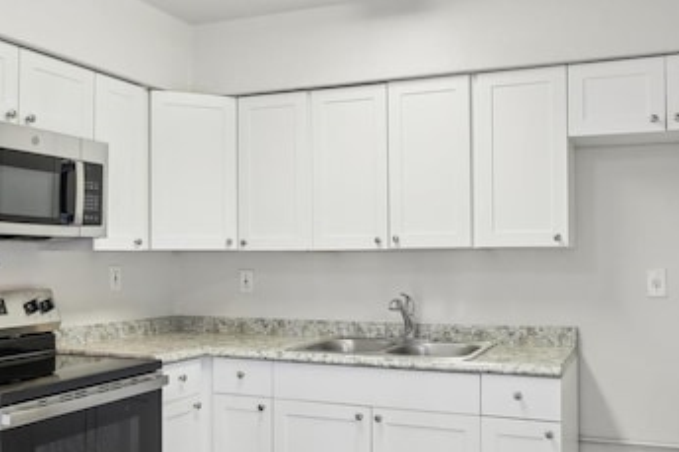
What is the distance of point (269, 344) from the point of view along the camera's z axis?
11.2ft

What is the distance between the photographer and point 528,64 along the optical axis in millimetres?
3079

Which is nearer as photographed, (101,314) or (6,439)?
(6,439)

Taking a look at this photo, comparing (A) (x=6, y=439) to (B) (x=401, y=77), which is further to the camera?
(B) (x=401, y=77)

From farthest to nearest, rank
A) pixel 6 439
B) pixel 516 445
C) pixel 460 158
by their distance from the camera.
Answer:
pixel 460 158 > pixel 516 445 > pixel 6 439

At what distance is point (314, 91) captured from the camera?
11.7 feet

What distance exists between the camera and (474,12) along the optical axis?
321cm

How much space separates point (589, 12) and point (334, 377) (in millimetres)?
1892

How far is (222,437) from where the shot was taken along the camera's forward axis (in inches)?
128

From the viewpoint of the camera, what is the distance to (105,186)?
10.5 ft

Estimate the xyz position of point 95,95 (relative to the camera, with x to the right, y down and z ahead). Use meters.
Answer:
(-1.07, -0.57, 3.24)

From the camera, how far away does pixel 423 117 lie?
3292mm

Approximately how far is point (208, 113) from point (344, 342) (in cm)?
135

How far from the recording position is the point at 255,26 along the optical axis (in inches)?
146

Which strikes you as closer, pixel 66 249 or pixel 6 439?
pixel 6 439

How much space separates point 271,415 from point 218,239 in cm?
97

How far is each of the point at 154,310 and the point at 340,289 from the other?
106 cm

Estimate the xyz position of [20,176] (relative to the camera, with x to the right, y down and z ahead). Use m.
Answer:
(-1.21, -0.18, 2.78)

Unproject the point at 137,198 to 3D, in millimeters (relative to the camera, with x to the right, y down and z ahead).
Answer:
(-952, -126, 3423)

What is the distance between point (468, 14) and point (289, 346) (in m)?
1.73

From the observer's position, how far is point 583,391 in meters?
3.20

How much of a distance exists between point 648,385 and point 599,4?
5.50ft

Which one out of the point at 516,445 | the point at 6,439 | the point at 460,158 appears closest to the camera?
the point at 6,439
